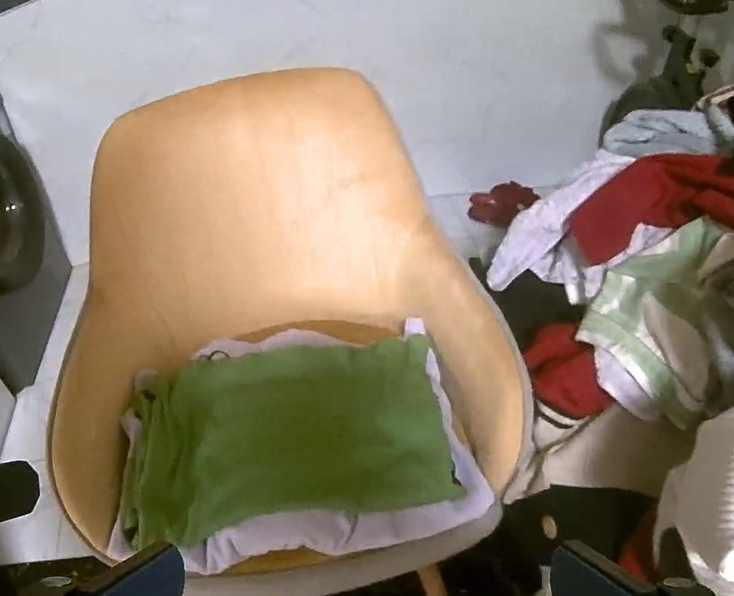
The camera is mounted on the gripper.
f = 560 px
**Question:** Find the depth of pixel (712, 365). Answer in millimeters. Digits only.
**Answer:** 440

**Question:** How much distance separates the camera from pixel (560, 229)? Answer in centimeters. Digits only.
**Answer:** 66.8

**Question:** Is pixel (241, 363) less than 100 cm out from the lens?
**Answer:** Yes.

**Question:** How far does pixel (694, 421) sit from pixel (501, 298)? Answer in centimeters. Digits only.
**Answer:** 31.6

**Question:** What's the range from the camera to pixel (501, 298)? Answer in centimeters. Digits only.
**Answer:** 72.6

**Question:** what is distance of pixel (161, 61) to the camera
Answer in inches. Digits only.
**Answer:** 61.7

